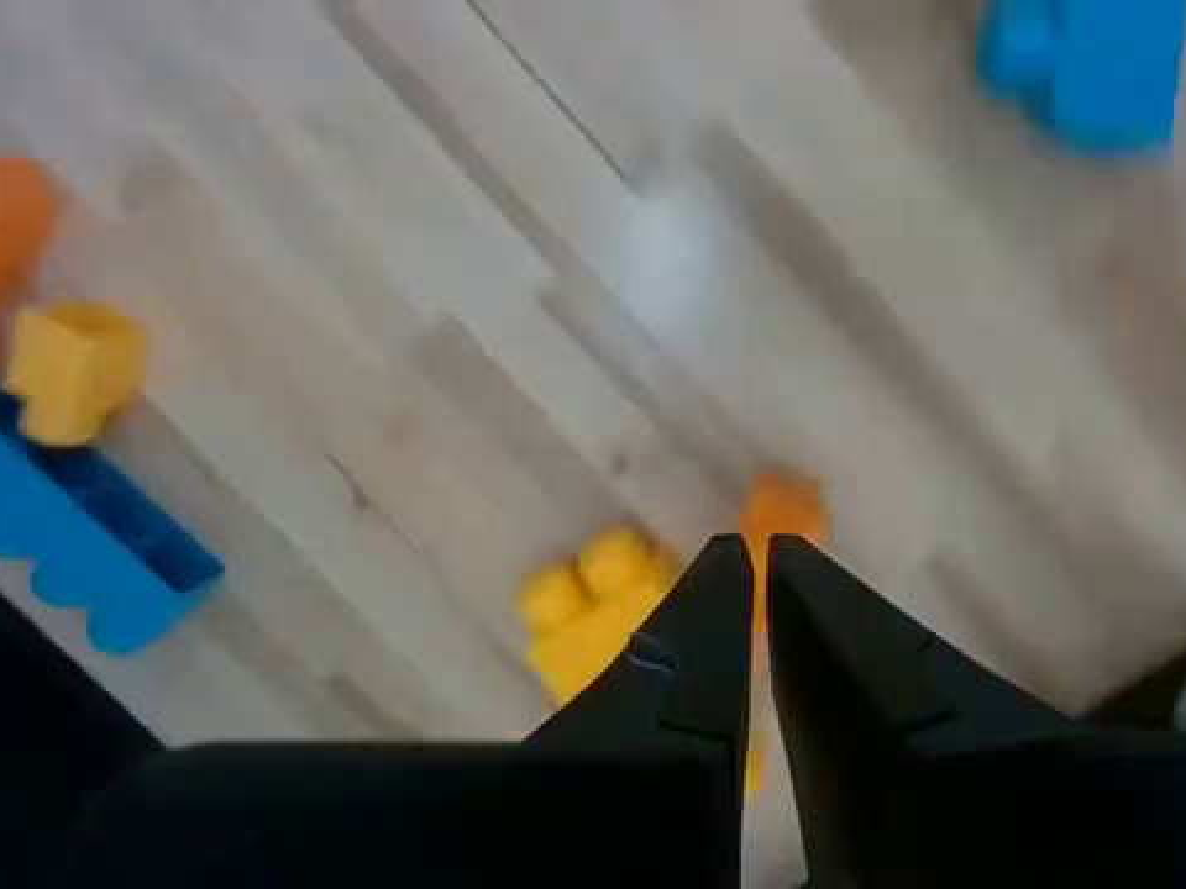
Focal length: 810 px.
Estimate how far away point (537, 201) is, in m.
0.301
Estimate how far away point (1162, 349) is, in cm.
28.8
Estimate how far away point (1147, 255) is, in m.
0.280
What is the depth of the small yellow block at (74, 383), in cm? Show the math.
Physical size ≈ 5.9 cm
Edge pixels: (74, 302), (74, 445)
Size in the image = 445 - 302 = 143 px
Depth = focal length · physical size / size in the image = 810 · 5.9 / 143 = 33.4 cm
